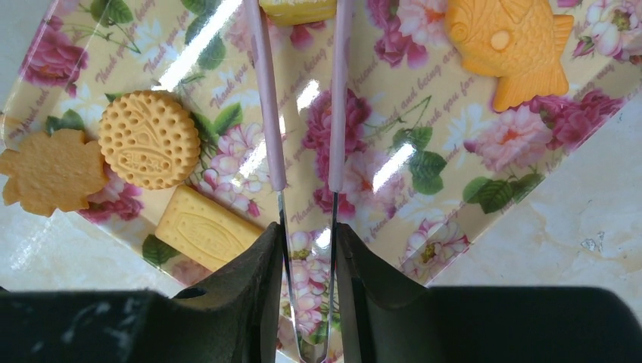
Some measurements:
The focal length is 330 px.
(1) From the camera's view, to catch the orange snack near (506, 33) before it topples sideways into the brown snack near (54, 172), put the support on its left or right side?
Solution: left
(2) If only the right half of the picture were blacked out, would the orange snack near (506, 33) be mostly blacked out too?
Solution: yes
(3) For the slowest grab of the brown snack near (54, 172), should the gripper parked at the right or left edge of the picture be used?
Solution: right
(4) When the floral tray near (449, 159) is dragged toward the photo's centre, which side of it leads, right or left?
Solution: left
